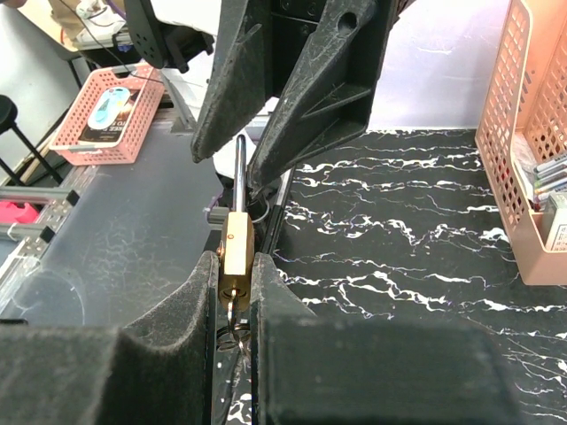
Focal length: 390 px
- Checking: how far is point column 77, row 85 from my camera right now in cm? Say it as you would aloud.
- two hundred fifty-nine centimetres
- How far off is point column 485, row 146 from point column 77, row 85 in cm? Say it as you would aloud.
- two hundred seventy-two centimetres
- distance from point column 520, row 174 to point column 458, row 239 in cm? Say it as you would aloud.
- thirteen centimetres
